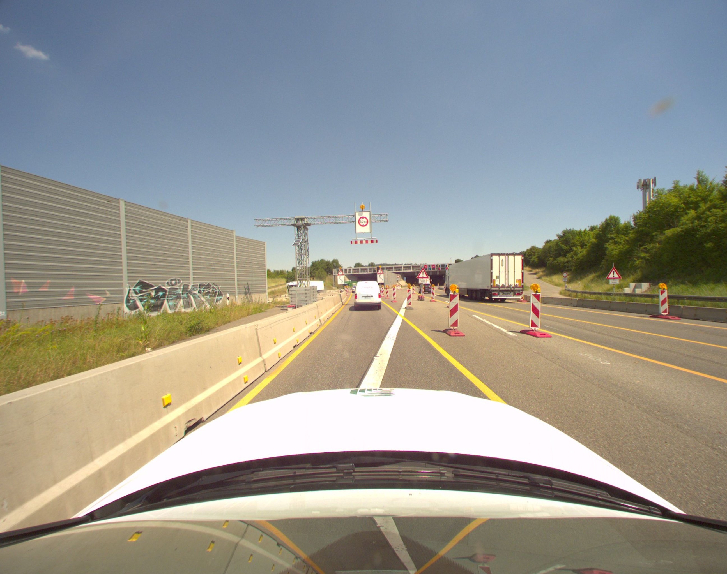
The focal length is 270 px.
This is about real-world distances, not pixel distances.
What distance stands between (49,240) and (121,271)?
9.38ft

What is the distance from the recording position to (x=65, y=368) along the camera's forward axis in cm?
529

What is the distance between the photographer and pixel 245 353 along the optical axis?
14.8 ft

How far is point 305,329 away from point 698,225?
34.0m

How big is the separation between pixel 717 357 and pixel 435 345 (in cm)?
564

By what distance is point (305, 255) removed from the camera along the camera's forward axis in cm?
2040

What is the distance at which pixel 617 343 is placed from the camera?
6952 mm

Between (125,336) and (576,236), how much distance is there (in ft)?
283

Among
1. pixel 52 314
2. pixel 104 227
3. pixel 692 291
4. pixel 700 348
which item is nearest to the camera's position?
pixel 700 348

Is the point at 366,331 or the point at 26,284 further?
the point at 26,284

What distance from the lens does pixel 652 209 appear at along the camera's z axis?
3066cm

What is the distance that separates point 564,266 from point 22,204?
3218 inches

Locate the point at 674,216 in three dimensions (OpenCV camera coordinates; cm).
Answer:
(3295, -735, 2927)

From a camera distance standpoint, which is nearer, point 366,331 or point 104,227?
point 366,331

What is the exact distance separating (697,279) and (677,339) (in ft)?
73.5

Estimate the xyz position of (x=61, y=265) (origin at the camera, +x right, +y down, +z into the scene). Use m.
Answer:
(-12.34, -0.78, 10.92)

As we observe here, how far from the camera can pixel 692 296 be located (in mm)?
16477

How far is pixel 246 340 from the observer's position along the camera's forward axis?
4628mm

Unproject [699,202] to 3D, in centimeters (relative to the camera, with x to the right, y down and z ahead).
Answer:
(3307, -822, 2722)

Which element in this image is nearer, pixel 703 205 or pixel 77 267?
pixel 77 267

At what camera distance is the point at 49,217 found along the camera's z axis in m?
10.6

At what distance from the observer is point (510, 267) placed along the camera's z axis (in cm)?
2129

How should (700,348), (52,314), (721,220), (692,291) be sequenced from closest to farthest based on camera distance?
(700,348), (52,314), (692,291), (721,220)
